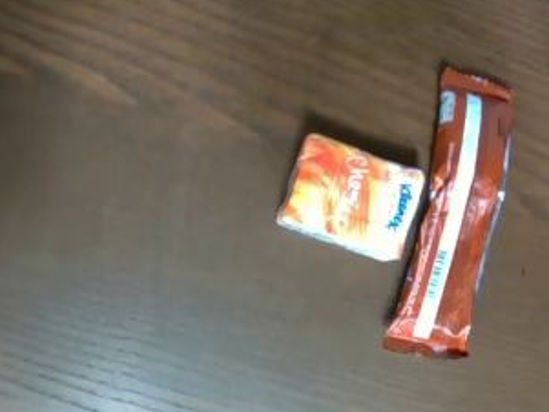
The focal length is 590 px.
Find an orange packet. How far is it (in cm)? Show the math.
Position in the image: (431, 325)
Edges: (425, 354), (485, 78)
Size in pixels = √((485 - 425)² + (354 - 78)²) = 282 px
Real size ≈ 17.2 cm
Depth = focal length · real size / size in pixels = 590 · 17.2 / 282 = 36.0 cm
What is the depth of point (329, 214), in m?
0.333
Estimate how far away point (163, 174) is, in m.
0.348
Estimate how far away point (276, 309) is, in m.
0.362
